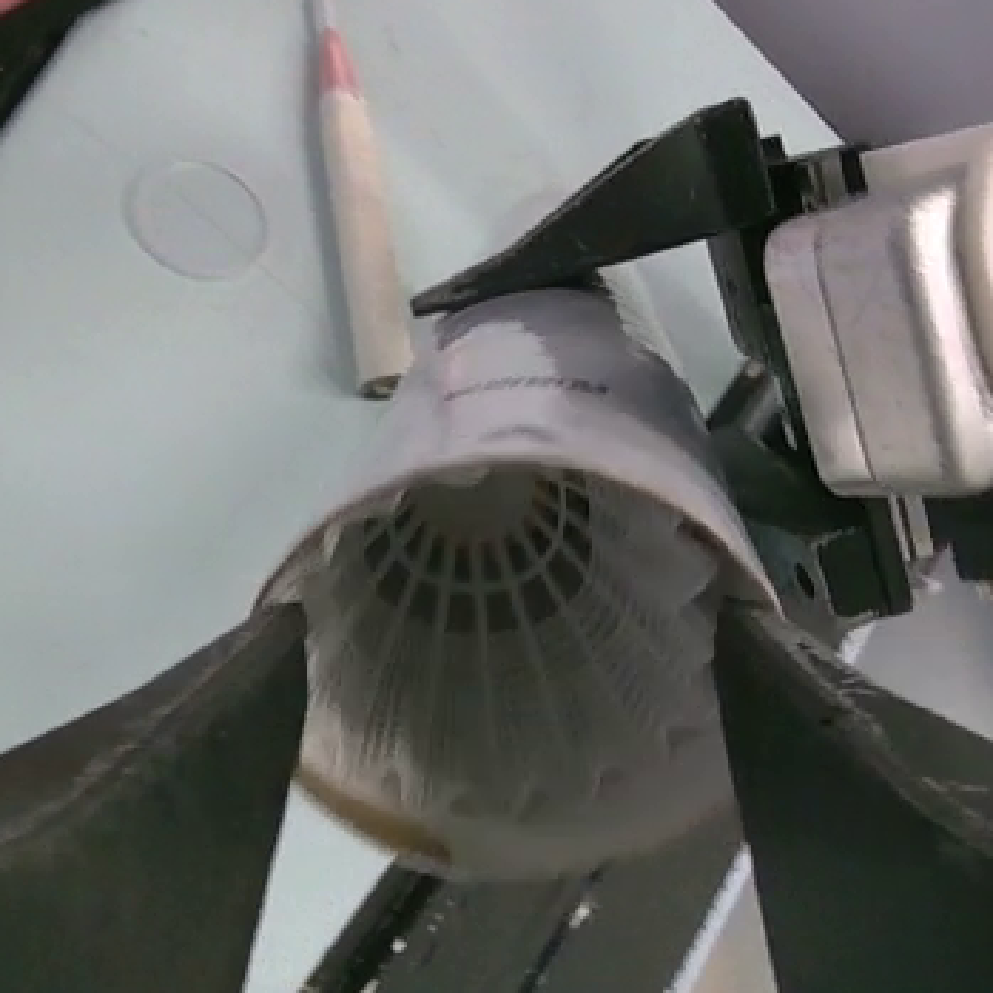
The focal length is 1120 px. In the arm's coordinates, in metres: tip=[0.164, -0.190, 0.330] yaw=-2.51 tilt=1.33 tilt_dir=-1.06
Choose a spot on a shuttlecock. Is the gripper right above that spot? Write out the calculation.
Shuttlecock: at (536, 553)
Going straight down, the gripper lands at: (409, 674)
Offset right in the image ≈ 0.025 m
Offset up in the image ≈ 0.025 m
Image right, in the arm's axes = (cos(yaw), sin(yaw)) = (cos(-2.51), sin(-2.51)) = (-0.807, -0.590)
Image up, in the arm's axes = (-sin(yaw), cos(yaw)) = (0.590, -0.807)
Move = offset right × image right + offset up × image up = 0.025 × (-0.807, -0.590) + 0.025 × (0.590, -0.807) = (-0.005, -0.035) m
New position = tip + move = (0.164, -0.190) + (-0.005, -0.035) = (0.159, -0.225) m
Length of the move = √((-0.005)² + (-0.035)²) = 0.035 m
Lined up (within 0.02 m)? 0.035 ≥ 0.02, so no
